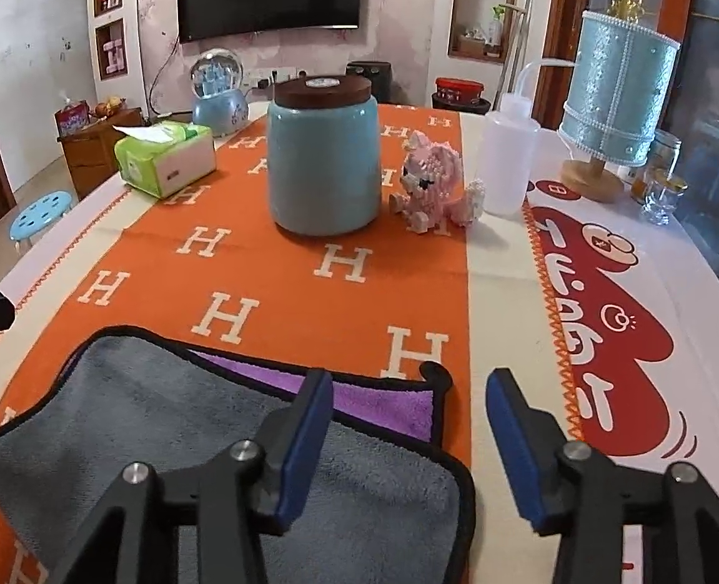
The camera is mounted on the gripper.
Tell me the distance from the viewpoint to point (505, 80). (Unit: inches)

Roughly 59.5 in

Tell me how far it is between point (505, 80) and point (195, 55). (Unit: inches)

Roughly 69.7 in

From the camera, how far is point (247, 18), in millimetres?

Roughly 1605 mm

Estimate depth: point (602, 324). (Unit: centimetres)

Roughly 27.4 cm

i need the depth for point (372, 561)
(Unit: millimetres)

Roughly 150 mm

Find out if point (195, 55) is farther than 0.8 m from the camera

Yes

